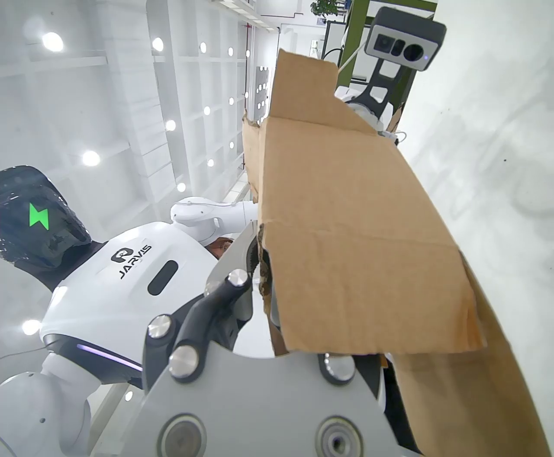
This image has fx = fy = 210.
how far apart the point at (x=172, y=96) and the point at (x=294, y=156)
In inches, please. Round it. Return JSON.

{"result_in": 205}

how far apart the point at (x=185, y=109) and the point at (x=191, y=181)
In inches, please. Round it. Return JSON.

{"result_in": 62}

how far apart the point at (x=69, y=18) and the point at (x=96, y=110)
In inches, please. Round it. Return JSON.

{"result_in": 54}

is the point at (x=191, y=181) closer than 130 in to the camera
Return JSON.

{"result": false}

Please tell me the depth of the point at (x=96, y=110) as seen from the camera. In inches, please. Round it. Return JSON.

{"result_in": 131}

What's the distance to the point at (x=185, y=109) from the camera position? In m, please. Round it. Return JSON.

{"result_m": 4.44}

